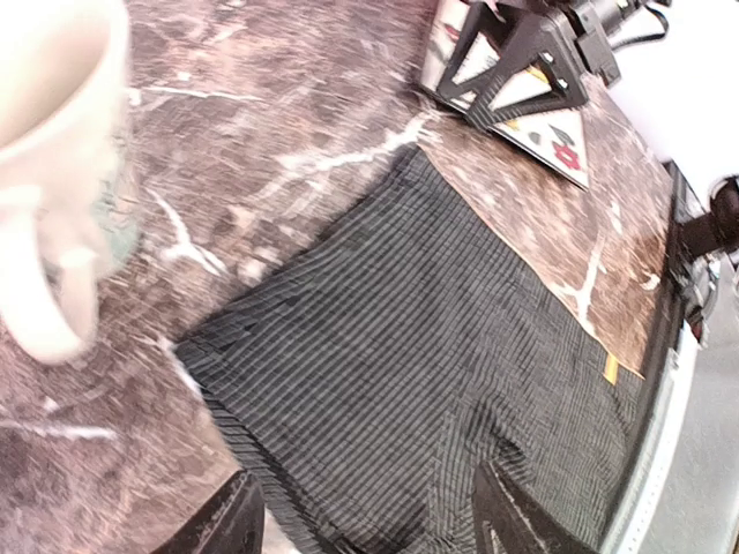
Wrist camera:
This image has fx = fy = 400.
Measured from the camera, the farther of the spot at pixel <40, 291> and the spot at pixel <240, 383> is the spot at pixel <240, 383>.
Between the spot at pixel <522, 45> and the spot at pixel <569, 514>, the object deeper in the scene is the spot at pixel <569, 514>.
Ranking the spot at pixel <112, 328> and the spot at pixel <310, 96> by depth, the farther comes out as the spot at pixel <310, 96>.
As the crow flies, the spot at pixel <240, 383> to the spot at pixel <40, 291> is 0.136m.
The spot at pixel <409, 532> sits 0.207m from the camera.
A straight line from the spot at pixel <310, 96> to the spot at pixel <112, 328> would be 0.215m long.
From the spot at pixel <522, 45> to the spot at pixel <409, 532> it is 0.300m.
